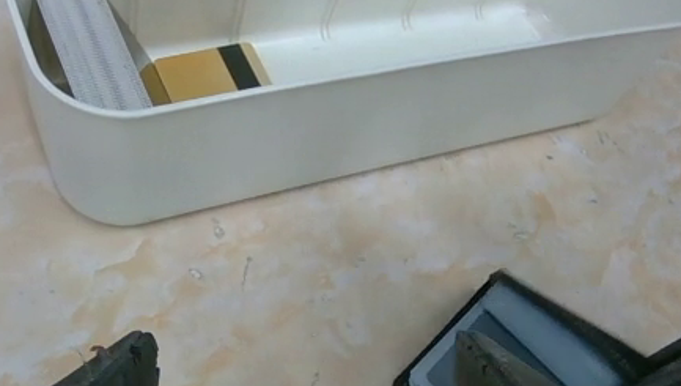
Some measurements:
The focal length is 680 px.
Q: nearer the camera? pixel x=211, y=333 or pixel x=631, y=139
A: pixel x=211, y=333
